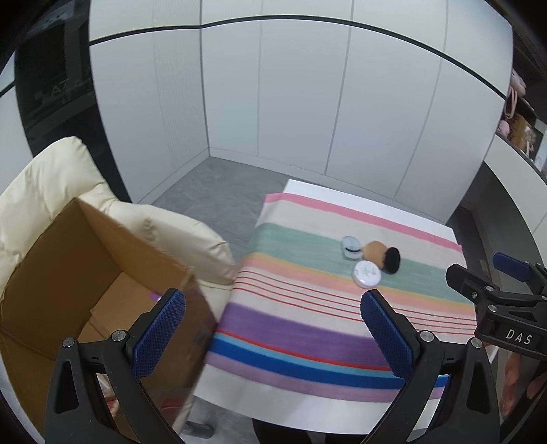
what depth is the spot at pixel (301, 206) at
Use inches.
19.5 in
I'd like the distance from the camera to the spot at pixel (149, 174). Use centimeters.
105.6 cm
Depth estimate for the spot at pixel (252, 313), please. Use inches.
12.5 in
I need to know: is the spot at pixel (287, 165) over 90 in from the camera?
nope
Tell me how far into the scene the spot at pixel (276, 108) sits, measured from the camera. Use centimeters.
108.2 cm
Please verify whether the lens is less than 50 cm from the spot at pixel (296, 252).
yep
